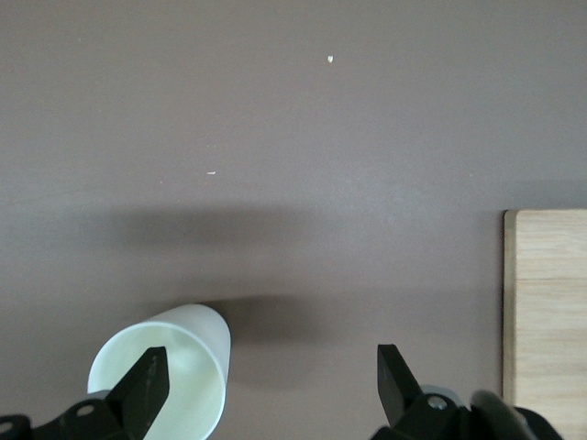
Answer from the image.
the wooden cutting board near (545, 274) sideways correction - 19.7 centimetres to the right
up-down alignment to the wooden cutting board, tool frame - 0.9 centimetres up
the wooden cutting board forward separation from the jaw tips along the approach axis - 9.7 centimetres
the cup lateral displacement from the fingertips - 4.5 centimetres to the left
